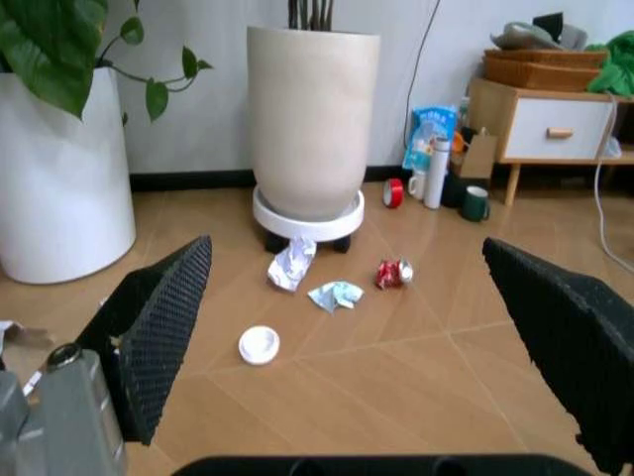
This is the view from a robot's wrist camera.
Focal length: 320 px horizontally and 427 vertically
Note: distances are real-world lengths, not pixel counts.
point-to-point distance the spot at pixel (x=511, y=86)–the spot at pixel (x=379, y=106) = 54.8 cm.
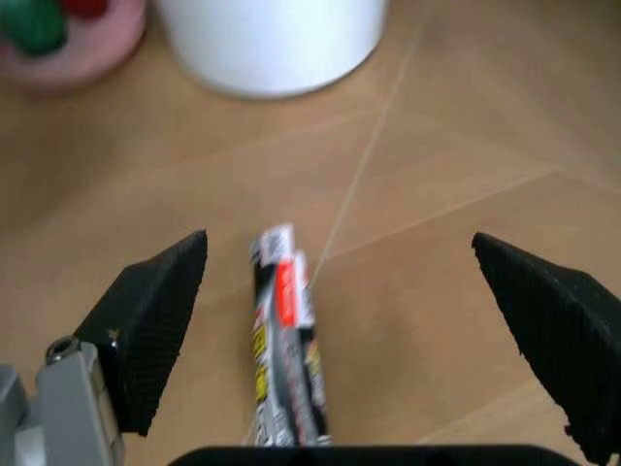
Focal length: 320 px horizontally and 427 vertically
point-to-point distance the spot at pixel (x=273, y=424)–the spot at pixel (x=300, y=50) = 31.4 cm.
